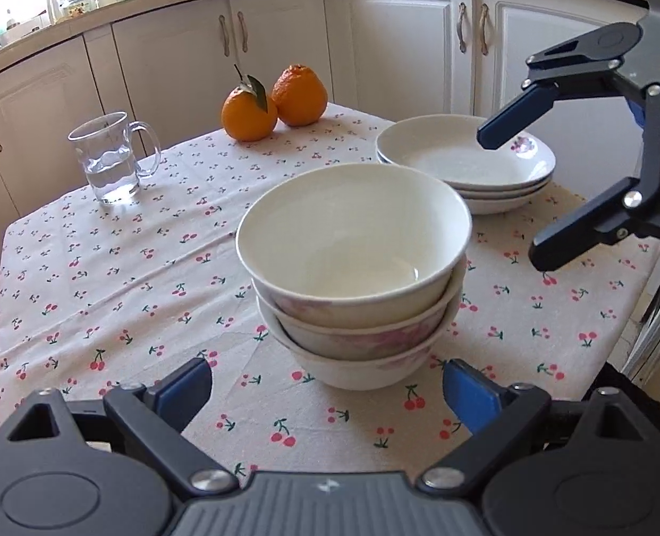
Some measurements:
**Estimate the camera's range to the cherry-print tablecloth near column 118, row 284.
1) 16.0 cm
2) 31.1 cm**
2) 31.1 cm

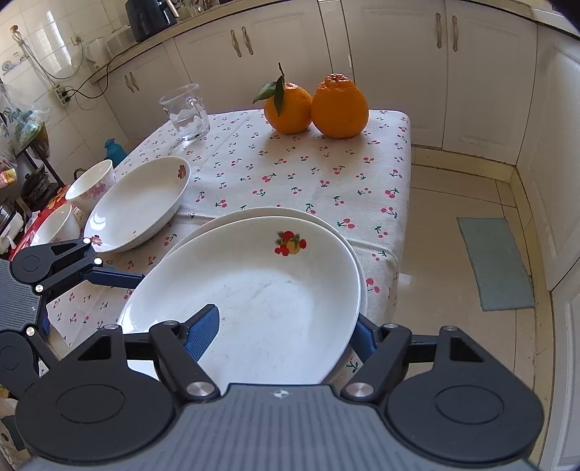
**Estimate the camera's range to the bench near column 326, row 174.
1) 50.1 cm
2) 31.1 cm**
2) 31.1 cm

